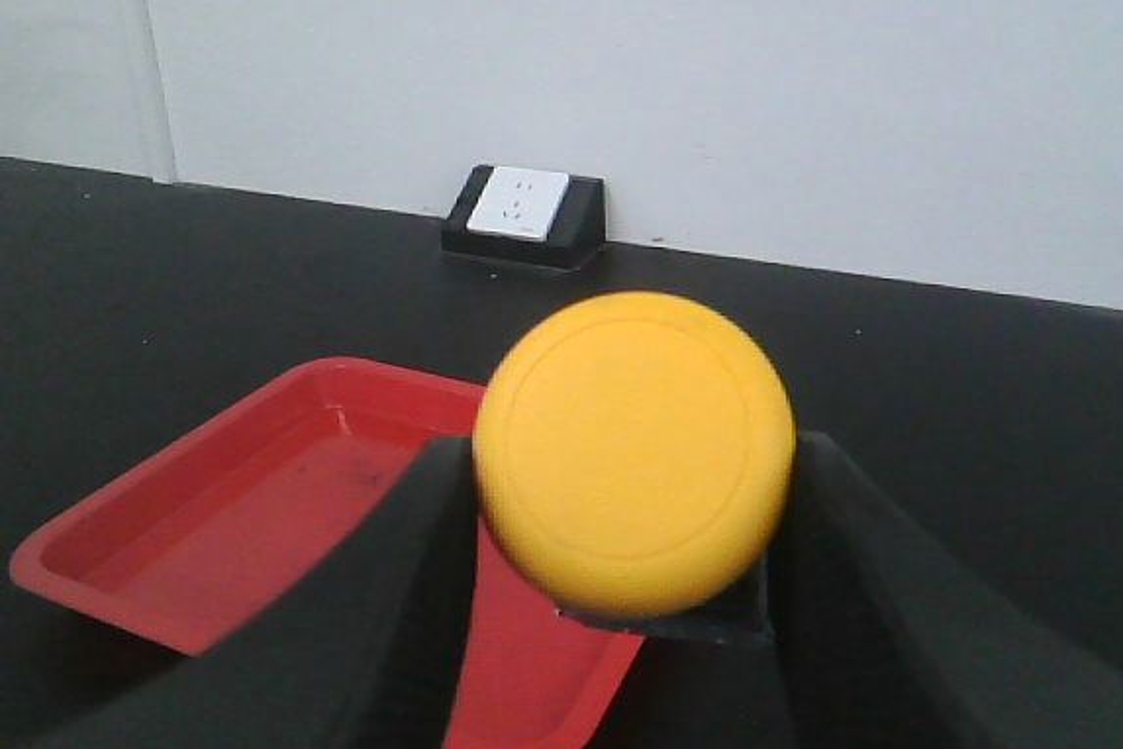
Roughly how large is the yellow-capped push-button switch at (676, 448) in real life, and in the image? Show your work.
True size ≈ 3.7 cm
Edges: (479, 475), (794, 433)
Size in the image = √((794 − 479)² + (475 − 433)²) = 318 px
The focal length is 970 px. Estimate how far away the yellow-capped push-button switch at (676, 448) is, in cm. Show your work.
Depth = focal length × true size ÷ size in the image = 970 × 3.7 ÷ 318 = 11.3 cm
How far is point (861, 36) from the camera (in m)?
0.852
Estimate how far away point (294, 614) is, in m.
0.077
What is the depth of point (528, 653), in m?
0.481
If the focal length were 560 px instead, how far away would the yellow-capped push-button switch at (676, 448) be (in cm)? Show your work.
Depth = focal length × true size ÷ size in the image = 560 × 3.7 ÷ 318 = 6.5 cm
